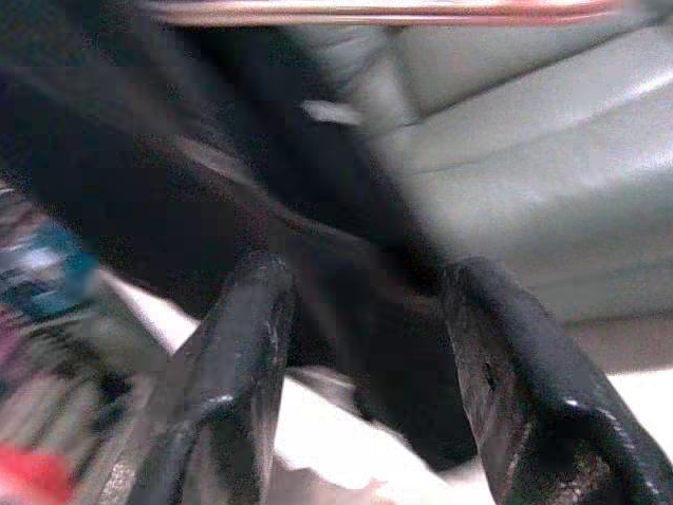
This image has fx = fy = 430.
Using depth, how far is the surface at (657, 22) from the surface at (517, 153)?
17.3 inches
Which is farther out, the surface at (473, 164) or the surface at (503, 361)?
the surface at (473, 164)
Tell me the distance between the camera and the surface at (650, 180).
23.4 inches
distance from camera to the surface at (517, 153)?
30.7 inches
need distance the surface at (503, 361) to the surface at (564, 165)
28.1 inches
Depth estimate for the surface at (564, 165), please.
26.6 inches
